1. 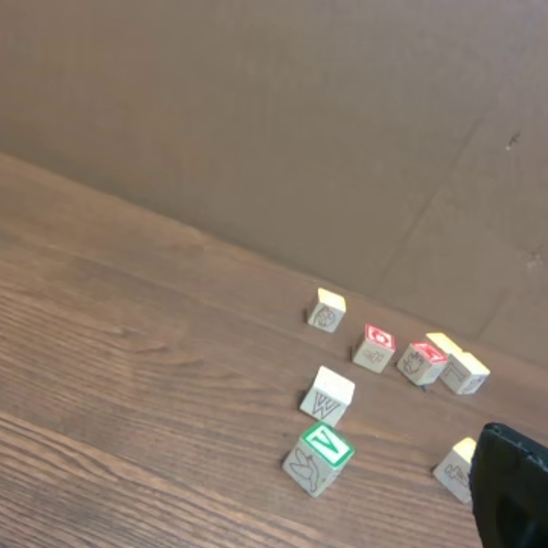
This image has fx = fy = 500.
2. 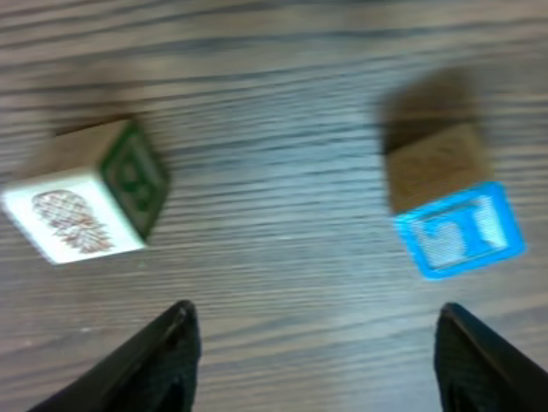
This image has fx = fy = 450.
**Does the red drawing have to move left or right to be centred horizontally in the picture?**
right

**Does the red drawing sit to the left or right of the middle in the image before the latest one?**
right

